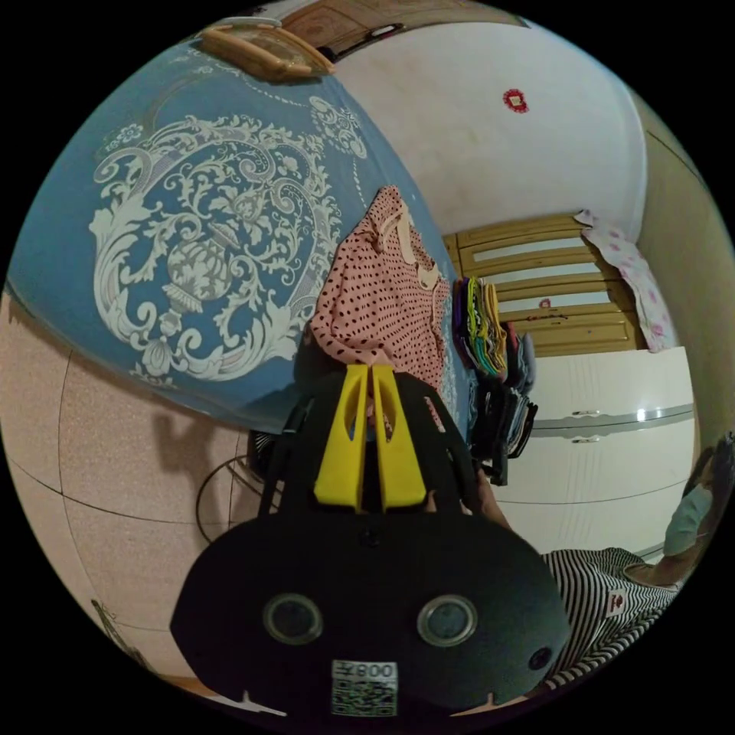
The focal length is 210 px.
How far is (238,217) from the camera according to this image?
0.676ft

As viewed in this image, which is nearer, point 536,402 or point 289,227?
point 289,227

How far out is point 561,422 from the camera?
1.356 meters

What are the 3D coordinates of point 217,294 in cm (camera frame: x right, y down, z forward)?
(-17.3, -8.8, 19.4)

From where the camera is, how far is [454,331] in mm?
1029

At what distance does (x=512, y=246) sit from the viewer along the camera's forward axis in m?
2.166

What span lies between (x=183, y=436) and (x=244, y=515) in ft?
1.415

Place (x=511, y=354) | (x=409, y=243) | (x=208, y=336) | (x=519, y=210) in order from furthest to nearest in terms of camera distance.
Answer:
1. (x=519, y=210)
2. (x=511, y=354)
3. (x=409, y=243)
4. (x=208, y=336)

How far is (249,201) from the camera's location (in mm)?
216

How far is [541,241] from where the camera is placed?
76.54 inches

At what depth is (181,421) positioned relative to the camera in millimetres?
561

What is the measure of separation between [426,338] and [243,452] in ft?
2.744

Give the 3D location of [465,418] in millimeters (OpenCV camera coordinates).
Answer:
(576, 278, 1228)

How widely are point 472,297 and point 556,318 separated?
1.498 meters

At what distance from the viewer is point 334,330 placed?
33.3 cm

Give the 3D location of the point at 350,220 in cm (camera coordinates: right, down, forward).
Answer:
(-4.9, -34.2, 40.7)

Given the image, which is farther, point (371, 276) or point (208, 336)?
point (371, 276)

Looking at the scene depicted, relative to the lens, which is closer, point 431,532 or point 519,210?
point 431,532

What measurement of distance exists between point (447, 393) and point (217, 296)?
0.880 meters

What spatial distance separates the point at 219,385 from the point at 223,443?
0.682 metres

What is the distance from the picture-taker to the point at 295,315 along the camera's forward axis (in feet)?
0.947

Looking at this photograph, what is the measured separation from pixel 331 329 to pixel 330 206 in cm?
27.3

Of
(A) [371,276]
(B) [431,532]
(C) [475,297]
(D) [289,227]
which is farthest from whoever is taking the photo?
(C) [475,297]
